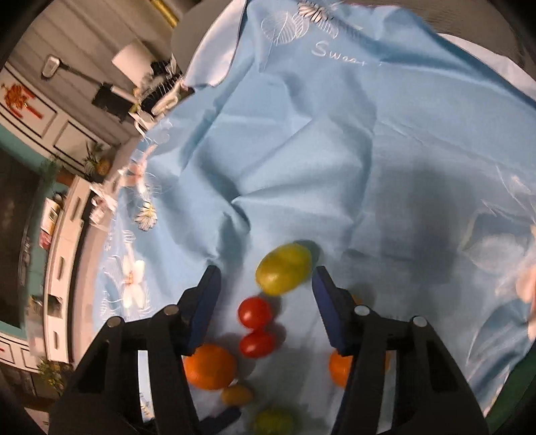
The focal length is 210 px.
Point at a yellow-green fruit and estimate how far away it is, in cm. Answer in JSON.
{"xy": [285, 268], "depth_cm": 13.9}
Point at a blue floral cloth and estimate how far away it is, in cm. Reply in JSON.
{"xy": [348, 132], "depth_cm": 16.1}
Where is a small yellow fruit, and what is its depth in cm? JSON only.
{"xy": [239, 393], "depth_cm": 12.6}
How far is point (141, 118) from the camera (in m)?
0.434
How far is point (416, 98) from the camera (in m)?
0.168
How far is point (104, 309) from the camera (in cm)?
24.8
